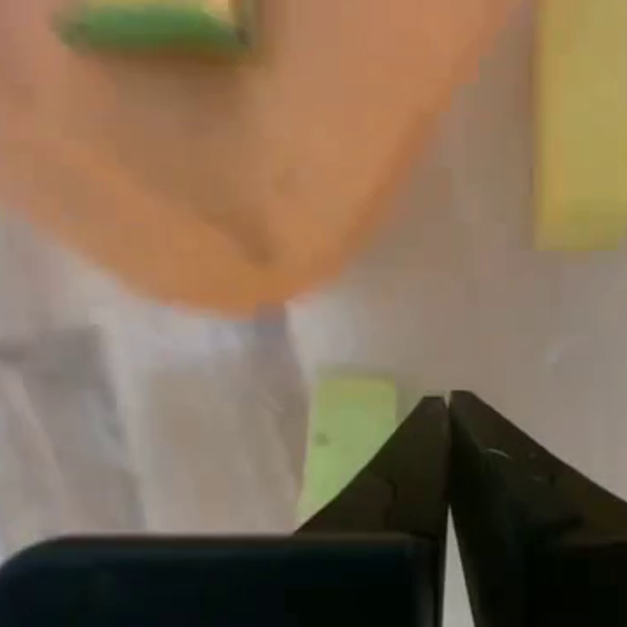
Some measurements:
| the small yellow block at [347, 443] horizontal side vs hand | left |
| end effector to the small yellow block at [347, 443] axial | 1.1cm |
| EE-frame vertical error the small yellow block at [347, 443] | 1.3cm down |
